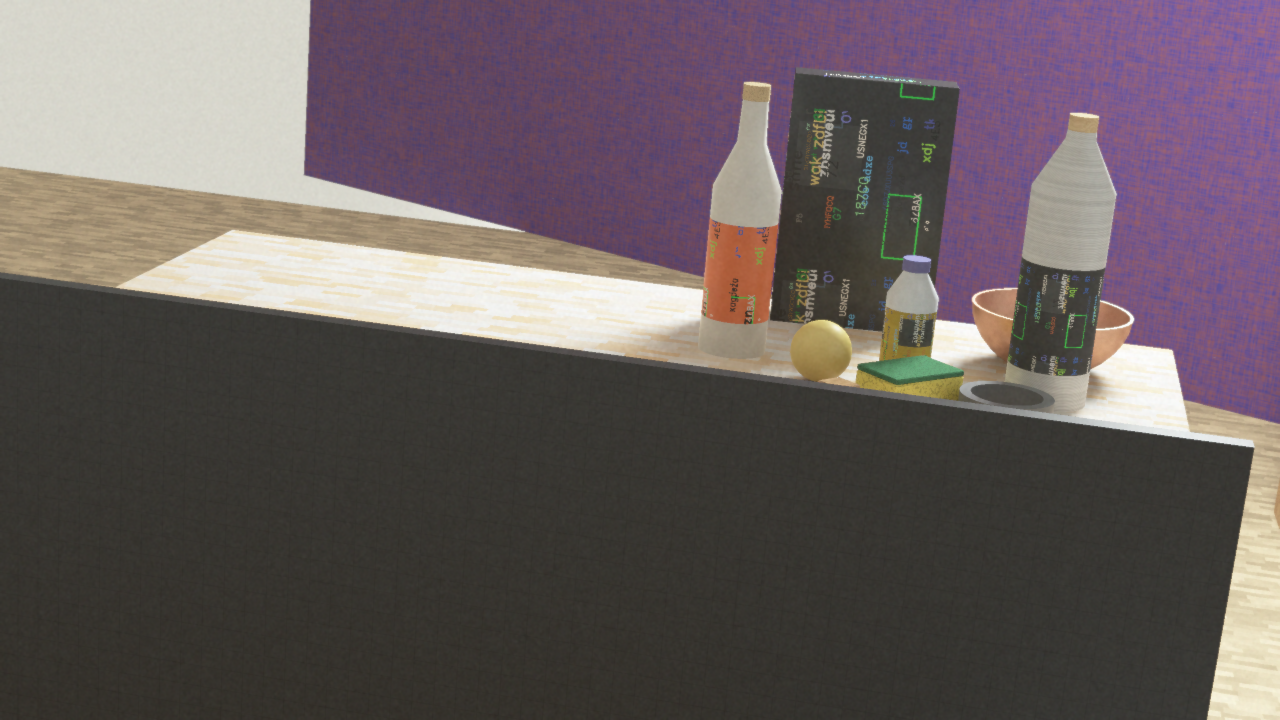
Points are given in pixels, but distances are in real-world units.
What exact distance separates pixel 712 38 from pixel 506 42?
0.88 meters

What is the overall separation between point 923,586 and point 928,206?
709 millimetres

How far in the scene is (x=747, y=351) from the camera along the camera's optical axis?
2242 mm

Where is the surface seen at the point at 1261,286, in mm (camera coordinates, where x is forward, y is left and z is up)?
(5461, -1686, 199)

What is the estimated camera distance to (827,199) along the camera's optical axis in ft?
7.78

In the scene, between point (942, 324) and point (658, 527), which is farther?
point (942, 324)

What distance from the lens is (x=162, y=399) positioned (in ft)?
6.15

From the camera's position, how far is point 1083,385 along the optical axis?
214.9 cm

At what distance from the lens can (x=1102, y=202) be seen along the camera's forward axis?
6.844 feet

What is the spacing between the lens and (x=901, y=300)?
7.131 feet

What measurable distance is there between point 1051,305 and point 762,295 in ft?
1.05

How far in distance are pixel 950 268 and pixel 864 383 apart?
13.127 feet

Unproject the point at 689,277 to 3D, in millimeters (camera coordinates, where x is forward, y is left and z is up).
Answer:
(6588, -162, 270)

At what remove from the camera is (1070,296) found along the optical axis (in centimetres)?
210.7

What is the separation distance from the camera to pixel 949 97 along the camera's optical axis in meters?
2.33

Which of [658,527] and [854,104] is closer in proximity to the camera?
[658,527]

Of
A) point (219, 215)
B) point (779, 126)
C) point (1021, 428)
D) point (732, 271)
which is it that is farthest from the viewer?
point (219, 215)
